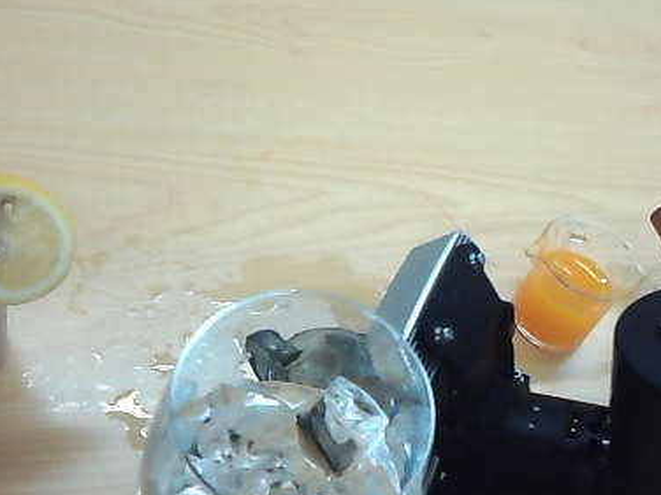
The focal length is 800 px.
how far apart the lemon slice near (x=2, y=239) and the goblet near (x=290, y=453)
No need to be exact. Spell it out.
eighteen centimetres
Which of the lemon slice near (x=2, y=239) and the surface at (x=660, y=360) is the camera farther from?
the lemon slice near (x=2, y=239)
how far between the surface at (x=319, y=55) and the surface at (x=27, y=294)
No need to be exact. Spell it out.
thirty-two centimetres
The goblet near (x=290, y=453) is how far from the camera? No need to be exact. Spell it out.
twenty centimetres
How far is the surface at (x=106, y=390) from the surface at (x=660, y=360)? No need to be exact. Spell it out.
twenty-six centimetres
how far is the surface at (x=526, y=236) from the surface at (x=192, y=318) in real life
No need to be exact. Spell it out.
twenty-two centimetres
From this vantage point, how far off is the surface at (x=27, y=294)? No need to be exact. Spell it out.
thirty-three centimetres
